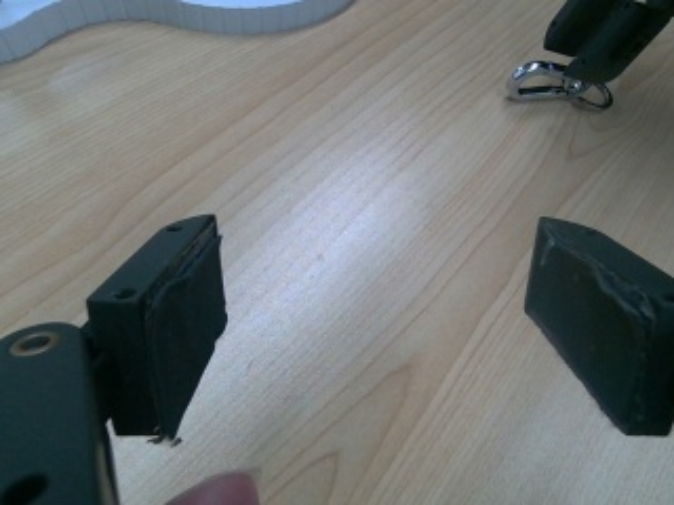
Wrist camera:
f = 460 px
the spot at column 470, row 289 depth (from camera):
186 millimetres
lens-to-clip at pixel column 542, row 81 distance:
253 millimetres
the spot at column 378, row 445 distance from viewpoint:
155 millimetres
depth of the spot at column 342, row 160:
212 millimetres
